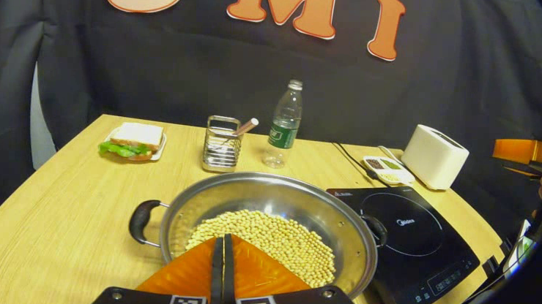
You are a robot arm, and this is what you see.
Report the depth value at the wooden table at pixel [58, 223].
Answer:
212 millimeters from the camera.
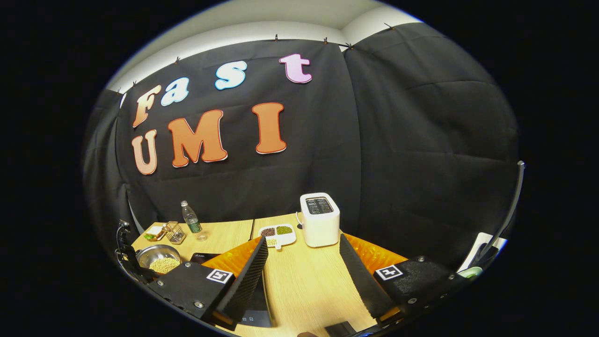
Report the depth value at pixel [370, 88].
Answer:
745 millimeters from the camera.
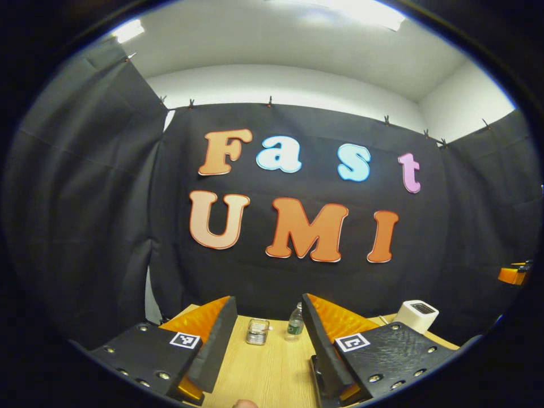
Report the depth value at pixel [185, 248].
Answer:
887 millimeters from the camera.
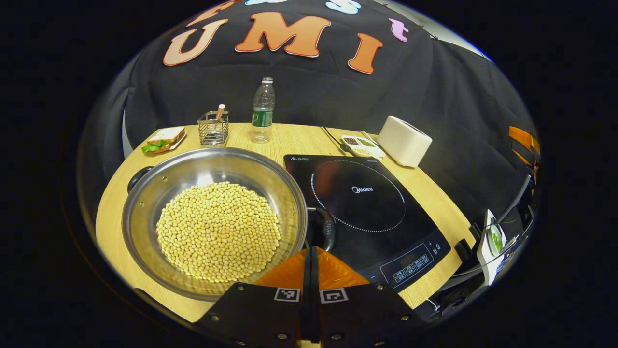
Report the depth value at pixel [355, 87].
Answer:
597 millimeters from the camera.
